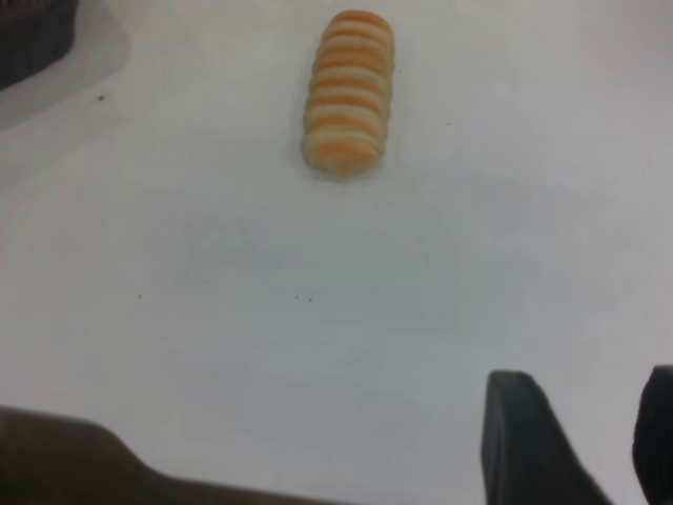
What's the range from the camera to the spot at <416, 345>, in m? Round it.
0.44 m

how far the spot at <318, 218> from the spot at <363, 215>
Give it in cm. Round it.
3 cm

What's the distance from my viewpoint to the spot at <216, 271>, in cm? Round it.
46 cm

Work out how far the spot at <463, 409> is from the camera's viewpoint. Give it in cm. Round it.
43 cm

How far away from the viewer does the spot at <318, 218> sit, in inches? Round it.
19 in

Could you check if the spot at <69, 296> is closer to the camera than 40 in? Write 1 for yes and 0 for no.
1

